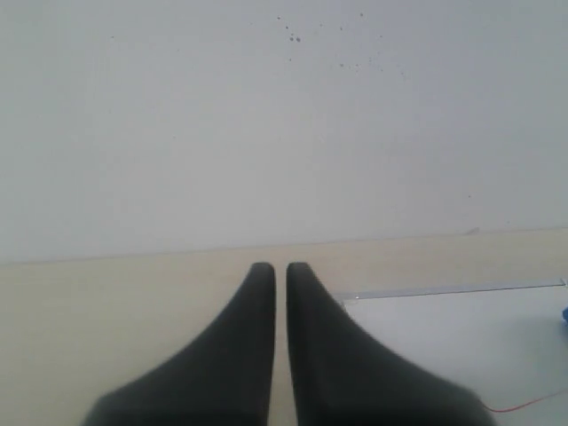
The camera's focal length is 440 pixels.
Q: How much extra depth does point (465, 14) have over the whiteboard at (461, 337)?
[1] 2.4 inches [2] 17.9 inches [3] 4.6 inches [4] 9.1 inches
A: [3]
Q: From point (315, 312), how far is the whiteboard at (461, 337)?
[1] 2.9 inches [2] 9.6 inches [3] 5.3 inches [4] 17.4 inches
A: [4]
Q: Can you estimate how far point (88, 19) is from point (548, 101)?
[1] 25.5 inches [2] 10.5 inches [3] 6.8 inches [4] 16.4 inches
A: [1]
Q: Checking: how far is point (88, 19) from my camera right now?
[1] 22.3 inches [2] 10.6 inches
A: [1]
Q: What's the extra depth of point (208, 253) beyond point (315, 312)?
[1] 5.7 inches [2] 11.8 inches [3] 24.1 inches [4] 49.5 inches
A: [3]
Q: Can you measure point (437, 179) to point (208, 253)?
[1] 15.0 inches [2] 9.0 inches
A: [1]
